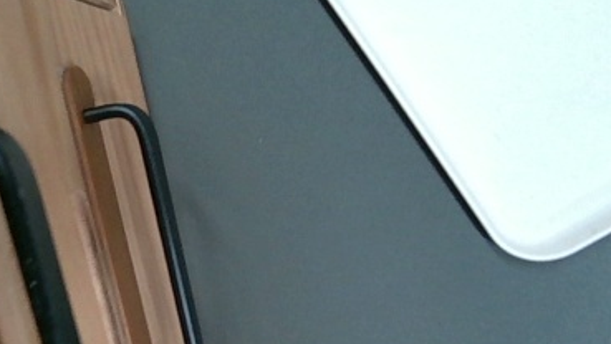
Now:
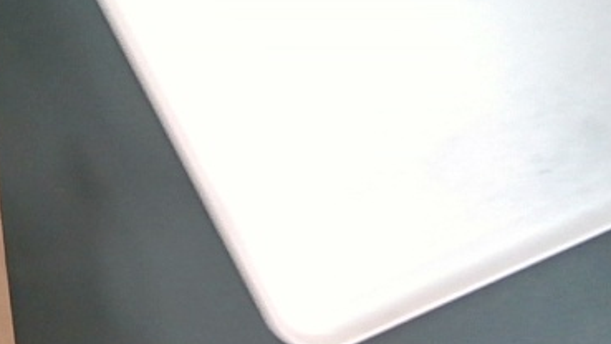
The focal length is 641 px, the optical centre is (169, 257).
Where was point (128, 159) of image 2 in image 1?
[330, 97]
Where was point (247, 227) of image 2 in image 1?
[460, 147]
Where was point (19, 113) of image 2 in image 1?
[214, 67]
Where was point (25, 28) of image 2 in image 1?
out of view
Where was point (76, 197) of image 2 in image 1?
[280, 141]
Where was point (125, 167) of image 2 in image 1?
[327, 105]
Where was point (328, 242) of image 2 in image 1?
[546, 151]
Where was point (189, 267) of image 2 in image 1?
[401, 194]
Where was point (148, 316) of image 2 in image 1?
[362, 247]
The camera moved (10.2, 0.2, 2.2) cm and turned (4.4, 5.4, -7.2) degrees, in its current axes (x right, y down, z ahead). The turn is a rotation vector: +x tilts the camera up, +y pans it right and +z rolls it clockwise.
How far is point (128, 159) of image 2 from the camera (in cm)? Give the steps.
Same point in image 1: (330, 97)
Lens distortion: small
Without the rotation = (330, 97) rotated by (-4.4, -5.4, 7.2) degrees = (280, 168)
Shift in x = 280 − 128 = 152 px
Pixels from centre = 280 − 169 = 111 px
Depth = (focal length × move right − pixels from centre × move ahead) ÷ shift = (641 × 10.2 − 111 × 2.2) ÷ 152 = (6538.2 − 244.2) ÷ 152 = 6294 ÷ 152 = 41.4 cm
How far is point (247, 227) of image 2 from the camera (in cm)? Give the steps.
Same point in image 1: (460, 147)
Lens distortion: small
Without the rotation = (460, 147) rotated by (-4.4, -5.4, 7.2) degrees = (396, 232)
Shift in x = 396 − 247 = 149 px
Pixels from centre = 396 − 169 = 227 px
Depth = (focal length × move right − pixels from centre × move ahead) ÷ shift = (641 × 10.2 − 227 × 2.2) ÷ 149 = (6538.2 − 499.4) ÷ 149 = 6038.8 ÷ 149 = 40.5 cm
